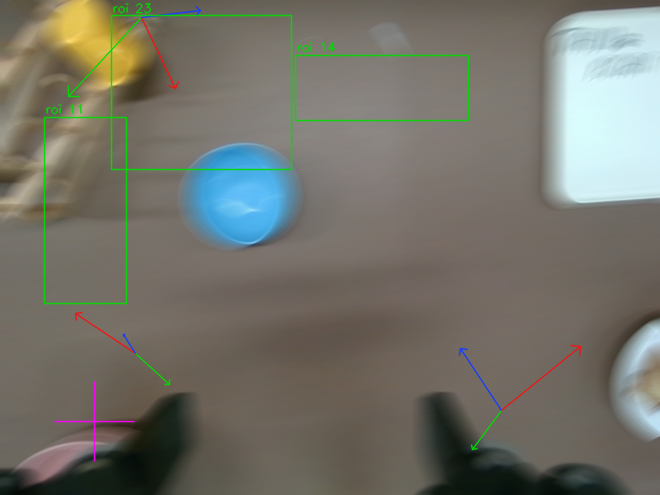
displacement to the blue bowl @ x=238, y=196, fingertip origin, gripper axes left by 12.6 centimeters, then up by 10.6 centimeters, then forward by 41.8 centimeters
